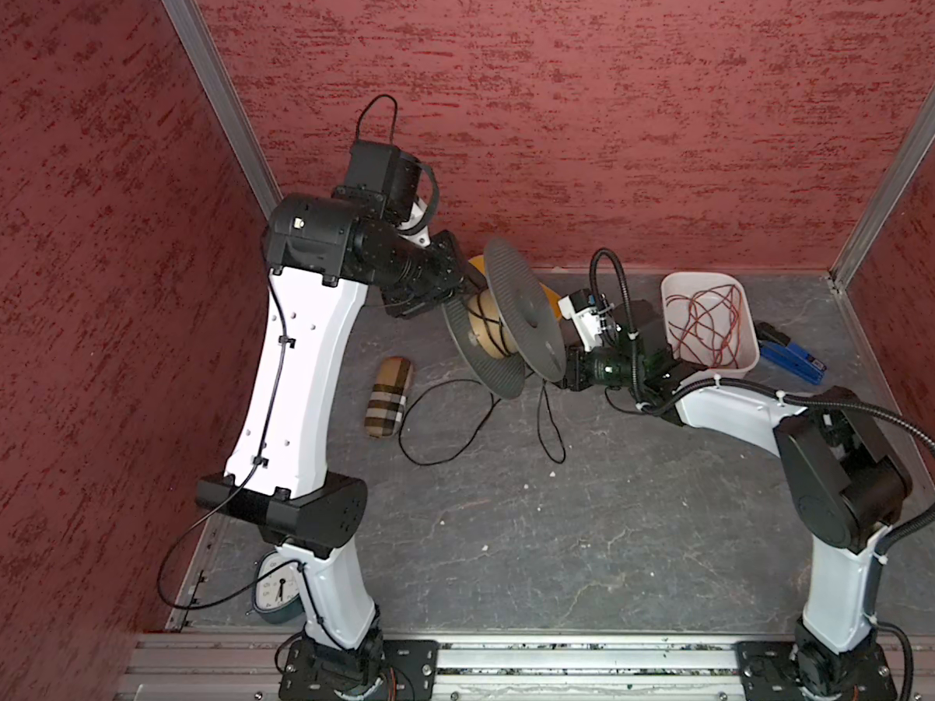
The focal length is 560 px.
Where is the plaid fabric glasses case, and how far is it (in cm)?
(393, 377), 101.8 cm
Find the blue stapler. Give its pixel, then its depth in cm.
(789, 355), 106.1 cm
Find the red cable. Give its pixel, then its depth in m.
(716, 310), 1.164 m
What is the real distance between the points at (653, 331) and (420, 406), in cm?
49.3
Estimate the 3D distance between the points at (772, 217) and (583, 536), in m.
0.738
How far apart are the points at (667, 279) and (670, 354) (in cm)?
40.2
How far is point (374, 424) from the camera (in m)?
0.966
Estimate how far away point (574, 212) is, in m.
1.143
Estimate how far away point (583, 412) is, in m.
1.016
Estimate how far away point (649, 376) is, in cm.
75.2
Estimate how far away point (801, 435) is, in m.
0.518
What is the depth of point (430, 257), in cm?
60.2
